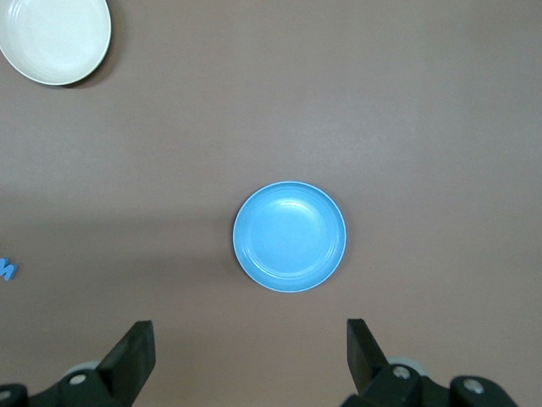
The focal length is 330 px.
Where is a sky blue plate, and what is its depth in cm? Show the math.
Pixel: (289, 228)
Endpoints: (233, 236), (345, 236)
Apparent span = 345 − 233 = 112 px
True span ≈ 19.7 cm
Distance from the camera = focal length × true span / apparent span = 330 × 19.7 / 112 = 58.0 cm
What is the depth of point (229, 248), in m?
0.600
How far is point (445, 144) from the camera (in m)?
0.572
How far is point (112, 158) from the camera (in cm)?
59.0
